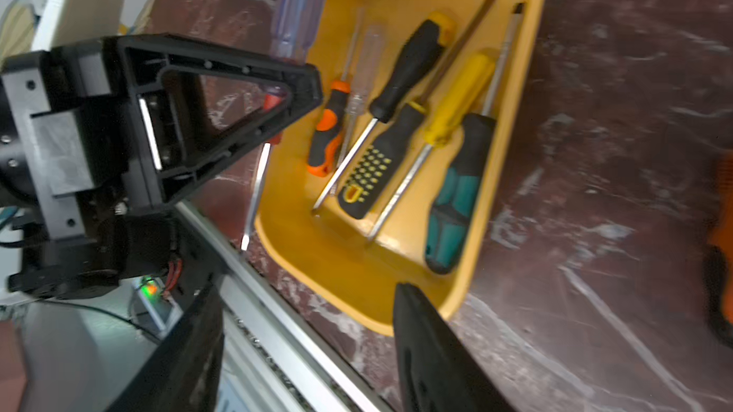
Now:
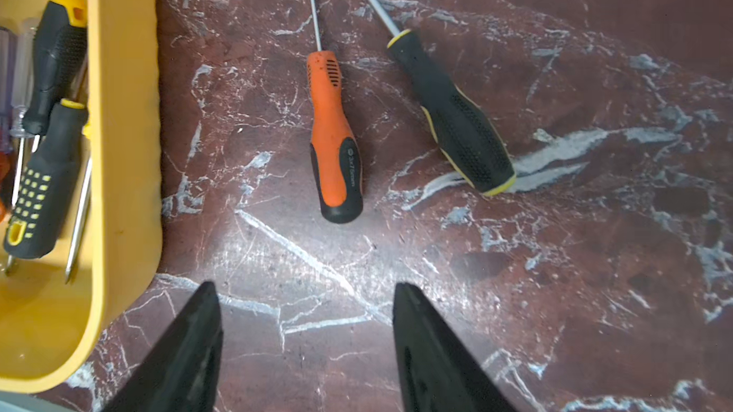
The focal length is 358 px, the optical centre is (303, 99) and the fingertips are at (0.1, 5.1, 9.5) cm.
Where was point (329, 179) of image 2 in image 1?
out of view
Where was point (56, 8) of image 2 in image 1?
[431, 27]
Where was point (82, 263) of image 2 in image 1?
[379, 239]
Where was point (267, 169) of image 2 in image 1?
[618, 244]
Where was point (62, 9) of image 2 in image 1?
[435, 28]
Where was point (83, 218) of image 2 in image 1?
[395, 204]
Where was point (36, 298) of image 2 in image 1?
[342, 248]
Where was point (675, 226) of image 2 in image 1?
out of view
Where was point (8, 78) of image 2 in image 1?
[364, 69]
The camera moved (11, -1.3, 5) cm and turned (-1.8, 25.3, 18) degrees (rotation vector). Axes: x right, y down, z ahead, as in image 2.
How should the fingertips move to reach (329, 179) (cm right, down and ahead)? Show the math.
Match in image 1: out of view, so can't triangulate
Depth by eye ≈ 17.9 cm
Right of the camera ≈ 1.3 cm
Down from the camera ≈ 3.7 cm
Offset = (right, down, depth) - fingertips = (1.3, 3.7, 17.9) - (0.1, 5.1, 9.5) = (1.2, -1.4, 8.4) cm
Between the fingers? no
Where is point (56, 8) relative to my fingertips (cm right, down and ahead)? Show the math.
Match in image 1: (431, 27)
Lens distortion: small
Without the rotation = (431, 27) rotated by (1.8, -25.3, -18) degrees = (242, 8)
Parallax in x = 242 - 56 = 186 px
Pixels from centre = 242 - 303 = -61 px
Depth = (focal length × move right - pixels from centre × move ahead) / parallax = (358 × 11 - (-61) × 5) / 186 = (3938 - (-305)) / 186 = 4243 / 186 = 22.8 cm
Right of the camera ≈ -15.8 cm
Down from the camera ≈ -5.4 cm
Offset = (right, down, depth) - fingertips = (-15.8, -5.4, 22.8) - (0.1, 5.1, 9.5) = (-15.9, -10.5, 13.3) cm
Between the fingers? no
